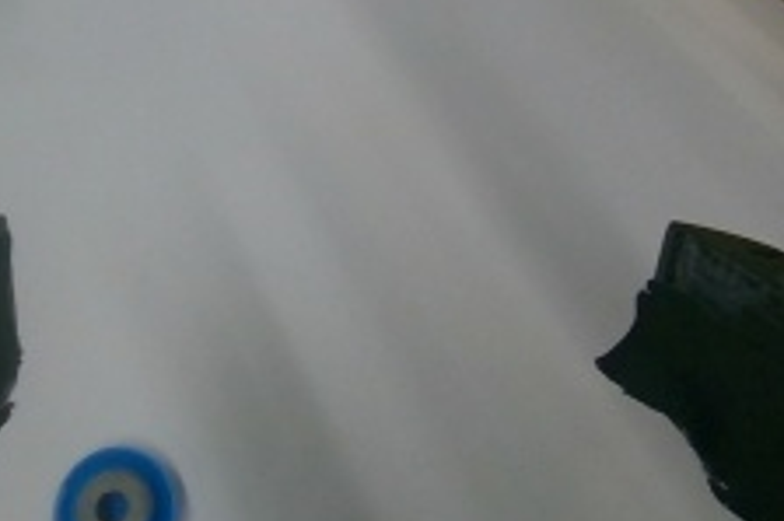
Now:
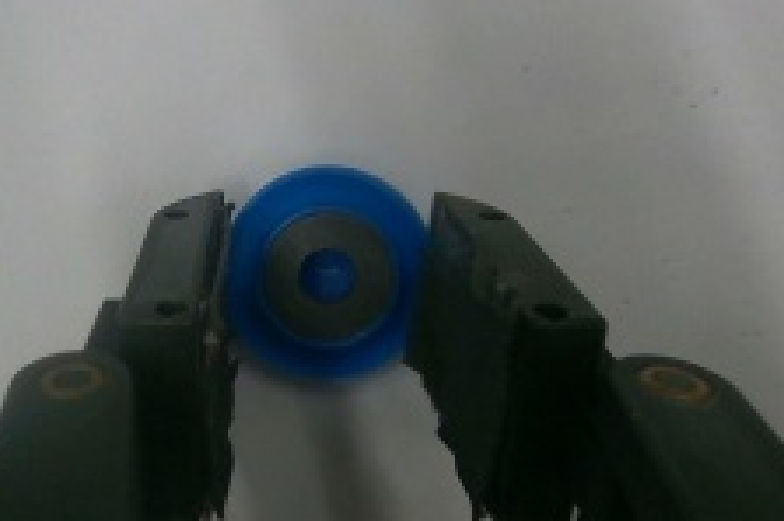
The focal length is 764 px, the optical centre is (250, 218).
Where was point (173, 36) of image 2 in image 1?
[74, 379]
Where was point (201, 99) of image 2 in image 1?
[91, 414]
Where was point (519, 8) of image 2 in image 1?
[270, 338]
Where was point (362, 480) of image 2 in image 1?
out of view
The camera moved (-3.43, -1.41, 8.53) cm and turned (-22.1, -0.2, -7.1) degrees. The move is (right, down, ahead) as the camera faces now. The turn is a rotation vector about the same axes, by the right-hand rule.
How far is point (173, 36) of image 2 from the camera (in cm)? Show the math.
Match in image 1: (74, 379)
Lens distortion: small
With the camera's turn undone = (74, 379) rotated by (22.1, 0.2, 7.1) degrees = (77, 58)
Disparity in x = 77 - 173 = -96 px
Pixels from centre = 77 - 250 = -173 px
Depth = (focal length * move right - pixels from centre * move ahead) / disparity = (764 * (-3.43) - (-173) * 8.53) / (-96) = (-2620.52 - (-1475.69)) / (-96) = -1144.83 / (-96) = 11.9 cm
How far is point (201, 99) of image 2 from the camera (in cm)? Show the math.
Match in image 1: (91, 414)
Lens distortion: small
With the camera's turn undone = (91, 414) rotated by (22.1, 0.2, 7.1) degrees = (92, 95)
Disparity in x = 92 - 201 = -109 px
Pixels from centre = 92 - 250 = -158 px
Depth = (focal length * move right - pixels from centre * move ahead) / disparity = (764 * (-3.43) - (-158) * 8.53) / (-109) = (-2620.52 - (-1347.74)) / (-109) = -1272.78 / (-109) = 11.7 cm
